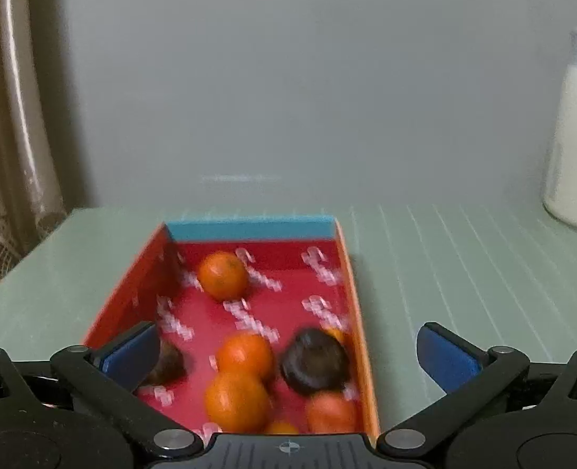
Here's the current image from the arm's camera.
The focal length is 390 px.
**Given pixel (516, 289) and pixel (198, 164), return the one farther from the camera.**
Pixel (198, 164).

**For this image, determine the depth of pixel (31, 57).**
Approximately 46.8 centimetres.

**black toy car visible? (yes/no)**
No.

